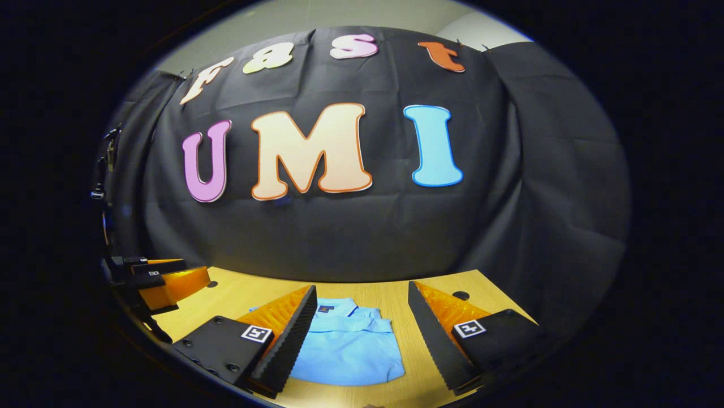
[INFO] camera range to the spot at [310, 204]: 48.7 cm
[INFO] how much farther the spot at [488, 179] is than the spot at [251, 293]: 10.4 cm
[INFO] est. distance the spot at [388, 96] to the spot at [338, 250]: 57.8 cm
